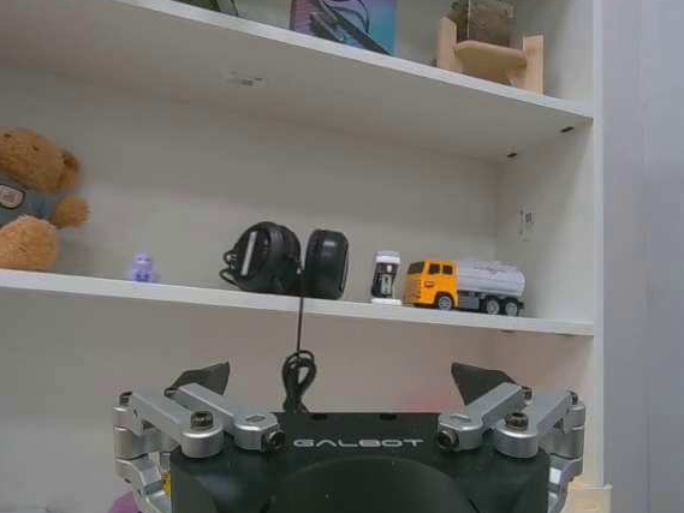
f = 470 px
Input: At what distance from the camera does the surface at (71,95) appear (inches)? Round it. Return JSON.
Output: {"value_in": 29}
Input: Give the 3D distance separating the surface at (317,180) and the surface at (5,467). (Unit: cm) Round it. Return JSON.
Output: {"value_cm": 65}
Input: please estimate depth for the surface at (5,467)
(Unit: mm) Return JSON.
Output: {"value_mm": 645}
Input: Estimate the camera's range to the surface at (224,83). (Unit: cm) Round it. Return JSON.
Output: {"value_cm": 72}
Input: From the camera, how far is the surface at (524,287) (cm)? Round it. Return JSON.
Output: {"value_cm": 87}
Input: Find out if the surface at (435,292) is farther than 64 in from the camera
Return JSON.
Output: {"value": false}
